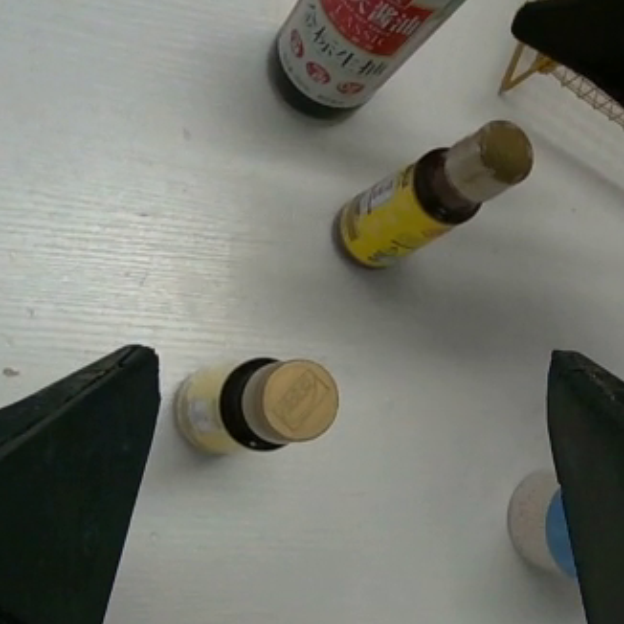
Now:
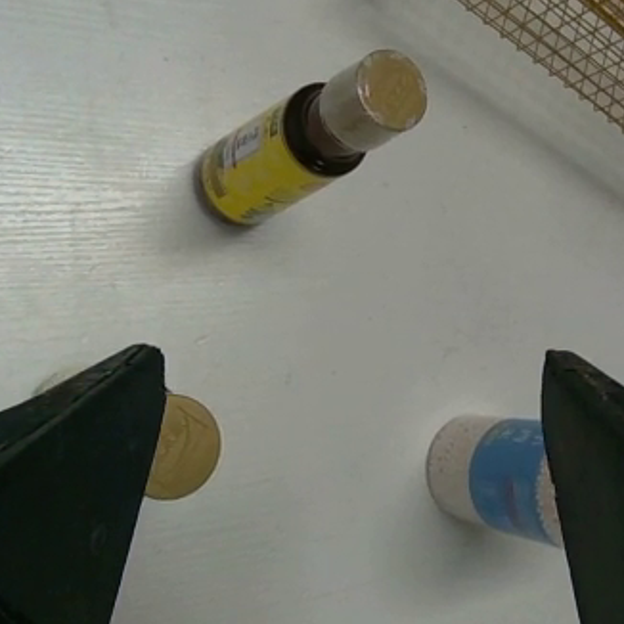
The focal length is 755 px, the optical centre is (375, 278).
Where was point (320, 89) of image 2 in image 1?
[446, 151]
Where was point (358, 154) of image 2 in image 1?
[475, 204]
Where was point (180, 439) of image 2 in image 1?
[309, 394]
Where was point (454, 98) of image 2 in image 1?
[565, 183]
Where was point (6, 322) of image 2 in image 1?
[170, 321]
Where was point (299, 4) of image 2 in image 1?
[436, 92]
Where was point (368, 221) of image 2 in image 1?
[477, 280]
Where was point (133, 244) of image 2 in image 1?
[277, 272]
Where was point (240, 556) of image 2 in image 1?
[331, 557]
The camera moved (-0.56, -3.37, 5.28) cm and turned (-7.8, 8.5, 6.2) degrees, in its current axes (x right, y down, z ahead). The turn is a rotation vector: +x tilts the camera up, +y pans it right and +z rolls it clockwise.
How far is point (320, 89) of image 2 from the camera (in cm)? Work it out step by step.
In image 1: (446, 151)
Lens distortion: small
With the camera's turn undone = (446, 151) rotated by (7.8, -8.5, -6.2) degrees = (314, 41)
Disparity in y = 41 − 89 = -48 px
Pixels from centre = 41 − 278 = -237 px
Depth = (focal length × move down − pixels from centre × move ahead) ÷ disparity = (755 × (-3.37) − (-237) × 5.28) ÷ (-48) = (-2544.35 − (-1251.36)) ÷ (-48) = -1292.99 ÷ (-48) = 26.9 cm
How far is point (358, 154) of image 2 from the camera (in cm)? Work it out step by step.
In image 1: (475, 204)
Lens distortion: small
With the camera's turn undone = (475, 204) rotated by (7.8, -8.5, -6.2) degrees = (349, 95)
Disparity in y = 95 − 154 = -59 px
Pixels from centre = 95 − 278 = -183 px
Depth = (focal length × move down − pixels from centre × move ahead) ÷ disparity = (755 × (-3.37) − (-183) × 5.28) ÷ (-59) = (-2544.35 − (-966.24)) ÷ (-59) = -1578.11 ÷ (-59) = 26.7 cm
